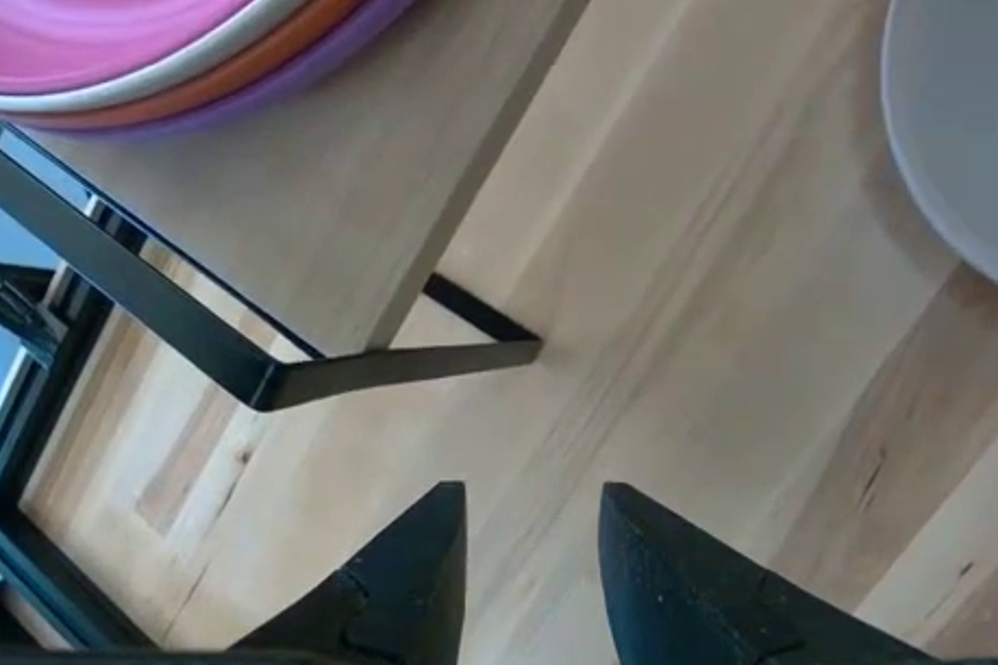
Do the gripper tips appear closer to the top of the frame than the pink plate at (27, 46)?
no
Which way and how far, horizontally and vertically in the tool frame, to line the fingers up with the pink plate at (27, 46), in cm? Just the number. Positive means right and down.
(-10.5, -7.4)
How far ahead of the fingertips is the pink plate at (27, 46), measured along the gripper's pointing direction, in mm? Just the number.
64
